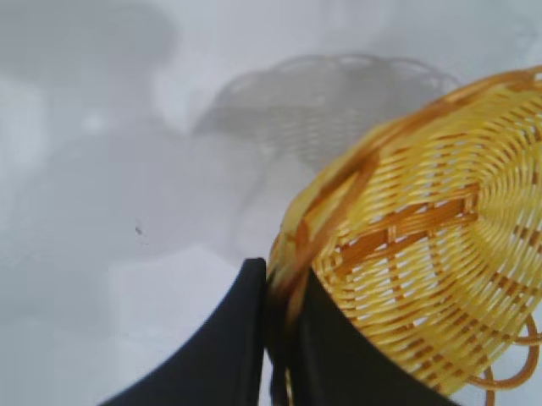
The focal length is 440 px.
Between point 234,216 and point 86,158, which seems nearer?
point 86,158

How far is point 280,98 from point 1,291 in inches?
6.81

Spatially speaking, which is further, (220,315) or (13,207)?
(13,207)

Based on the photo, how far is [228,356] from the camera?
7.4cm

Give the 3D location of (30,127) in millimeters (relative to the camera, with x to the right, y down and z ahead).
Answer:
(-115, -30, 206)

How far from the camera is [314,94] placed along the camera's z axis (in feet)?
0.782

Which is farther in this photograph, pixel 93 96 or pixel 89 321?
pixel 89 321

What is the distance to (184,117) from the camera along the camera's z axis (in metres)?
0.223

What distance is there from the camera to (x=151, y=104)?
0.218 meters

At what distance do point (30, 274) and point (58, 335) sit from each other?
3.8 centimetres

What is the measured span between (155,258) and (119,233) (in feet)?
0.077

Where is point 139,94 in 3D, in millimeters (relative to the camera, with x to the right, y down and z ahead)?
(-67, -48, 215)

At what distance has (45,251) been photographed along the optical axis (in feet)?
0.729

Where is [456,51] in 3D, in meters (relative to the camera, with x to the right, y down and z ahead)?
(0.103, -0.081, 0.252)

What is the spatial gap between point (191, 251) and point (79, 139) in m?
0.082

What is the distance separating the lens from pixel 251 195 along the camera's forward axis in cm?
24.4

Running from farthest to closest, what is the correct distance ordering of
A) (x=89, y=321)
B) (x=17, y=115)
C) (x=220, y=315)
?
(x=89, y=321), (x=17, y=115), (x=220, y=315)

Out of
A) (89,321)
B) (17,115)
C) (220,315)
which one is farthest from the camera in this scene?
(89,321)

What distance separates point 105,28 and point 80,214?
0.091 meters

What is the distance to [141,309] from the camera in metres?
0.245

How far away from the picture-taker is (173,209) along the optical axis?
0.234m

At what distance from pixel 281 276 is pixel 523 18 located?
24.3cm

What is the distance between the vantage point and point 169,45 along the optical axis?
21.3cm
